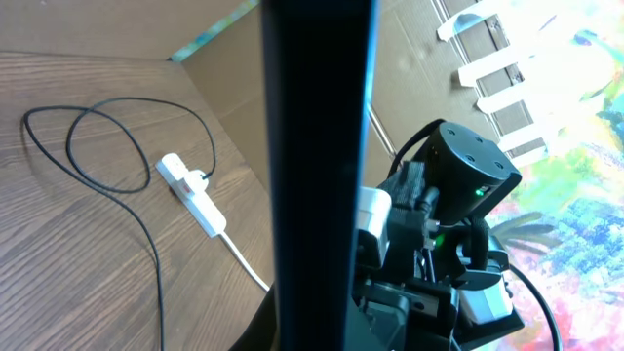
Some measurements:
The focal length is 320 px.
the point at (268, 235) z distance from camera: 95 cm
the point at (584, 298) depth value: 112 cm
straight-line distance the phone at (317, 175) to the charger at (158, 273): 59 cm
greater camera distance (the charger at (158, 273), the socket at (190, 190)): the socket
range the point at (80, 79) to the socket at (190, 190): 29 cm
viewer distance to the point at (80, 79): 60 cm
